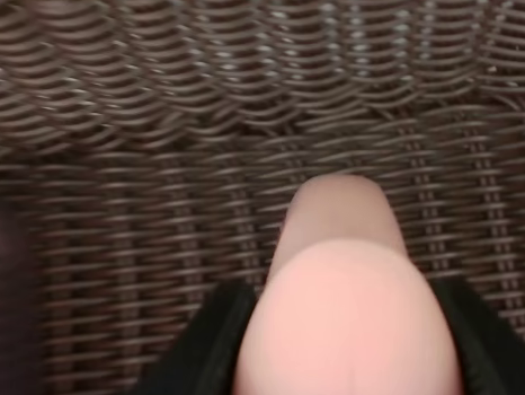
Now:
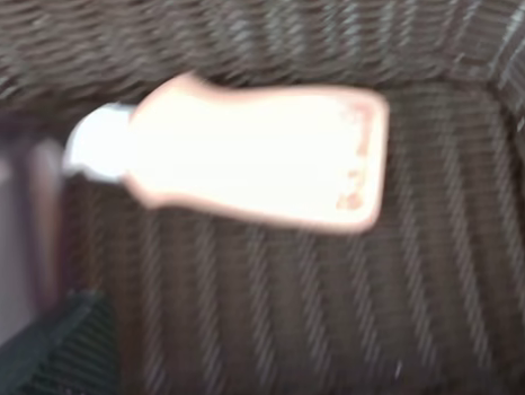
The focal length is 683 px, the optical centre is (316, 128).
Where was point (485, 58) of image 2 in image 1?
out of view
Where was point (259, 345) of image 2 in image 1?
out of view
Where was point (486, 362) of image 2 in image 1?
out of view
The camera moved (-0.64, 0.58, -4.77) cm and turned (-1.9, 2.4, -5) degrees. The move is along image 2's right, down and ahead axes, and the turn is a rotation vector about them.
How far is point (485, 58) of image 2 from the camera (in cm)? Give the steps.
Match in image 1: out of view, so can't triangulate
Depth by eye ≈ 31.6 cm
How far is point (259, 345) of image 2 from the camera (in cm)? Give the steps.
Match in image 1: out of view, so can't triangulate
Depth by eye ≈ 29.3 cm
